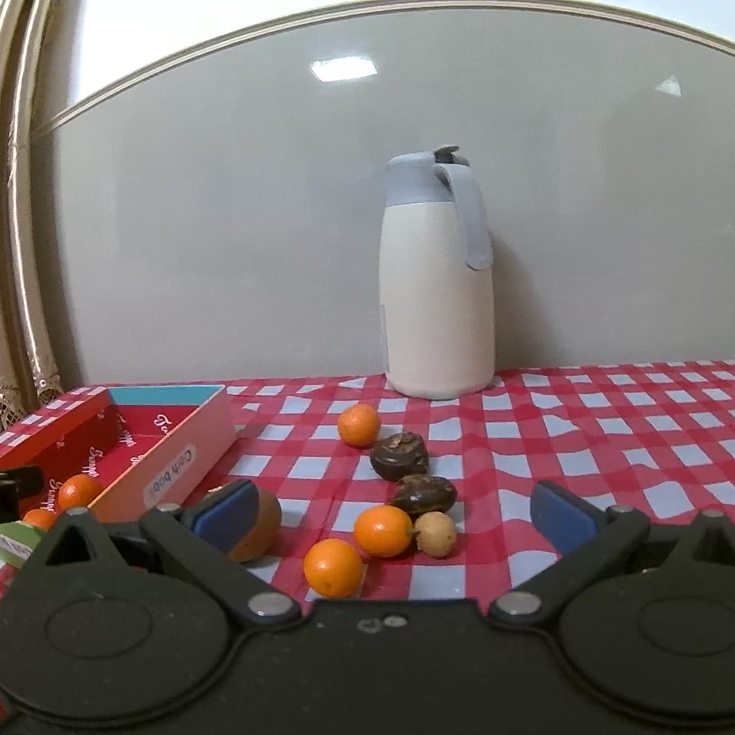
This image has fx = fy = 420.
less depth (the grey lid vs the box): The box.
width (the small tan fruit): 2.5cm.
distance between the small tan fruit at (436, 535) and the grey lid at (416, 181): 33.1cm.
